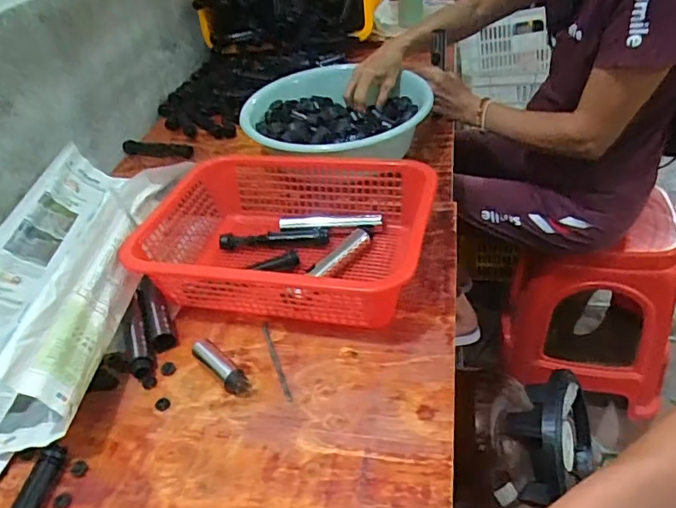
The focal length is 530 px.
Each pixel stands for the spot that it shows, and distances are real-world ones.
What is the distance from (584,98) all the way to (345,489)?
61.4 cm

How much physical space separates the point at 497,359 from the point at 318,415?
88.3 cm

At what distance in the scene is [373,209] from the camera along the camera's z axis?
0.699 m

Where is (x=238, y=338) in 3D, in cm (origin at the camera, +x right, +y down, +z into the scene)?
(-11.2, 9.5, 59.6)

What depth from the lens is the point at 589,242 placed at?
0.907 metres

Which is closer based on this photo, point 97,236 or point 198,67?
point 97,236

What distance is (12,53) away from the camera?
0.745 m

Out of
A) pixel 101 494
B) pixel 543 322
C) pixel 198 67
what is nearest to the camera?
pixel 101 494

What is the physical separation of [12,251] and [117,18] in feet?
1.652

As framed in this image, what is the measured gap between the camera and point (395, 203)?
698 mm

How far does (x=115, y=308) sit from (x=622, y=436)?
1.041m

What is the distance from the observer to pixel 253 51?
115.9cm

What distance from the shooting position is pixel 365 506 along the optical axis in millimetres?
435

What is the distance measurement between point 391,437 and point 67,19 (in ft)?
2.682

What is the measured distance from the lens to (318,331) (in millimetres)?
599

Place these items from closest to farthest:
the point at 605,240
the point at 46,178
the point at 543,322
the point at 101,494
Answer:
the point at 101,494 < the point at 46,178 < the point at 605,240 < the point at 543,322

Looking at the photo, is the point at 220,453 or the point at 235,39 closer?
the point at 220,453

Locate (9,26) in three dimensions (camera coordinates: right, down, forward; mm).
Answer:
(-458, -318, 742)

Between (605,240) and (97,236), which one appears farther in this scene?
(605,240)

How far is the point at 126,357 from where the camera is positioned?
0.595m

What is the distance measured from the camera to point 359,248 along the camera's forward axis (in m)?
0.676

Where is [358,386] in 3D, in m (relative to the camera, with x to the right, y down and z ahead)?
(0.020, 0.132, 0.529)

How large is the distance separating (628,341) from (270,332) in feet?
3.559
